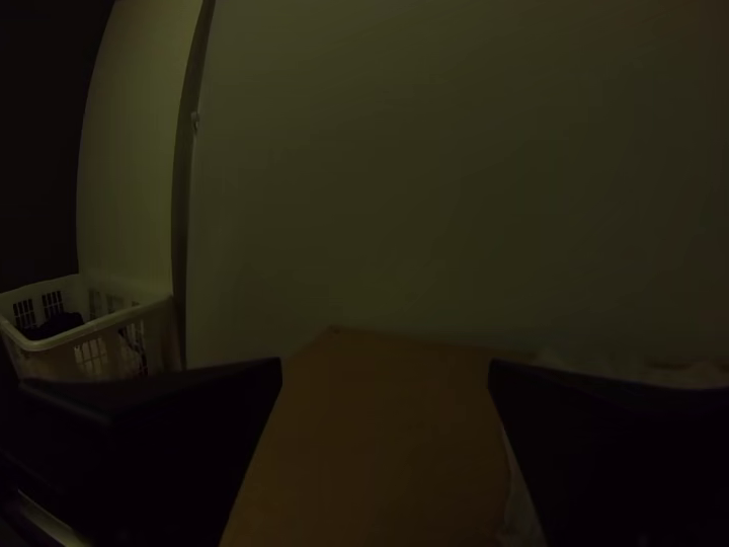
| lens-to-surface at 340,227 distance | 60.7cm |
| lens-to-surface at 477,312 distance | 56.8cm |
| lens-to-surface at 347,244 distance | 60.9cm |
| lens-to-surface at 209,147 distance | 66.2cm |
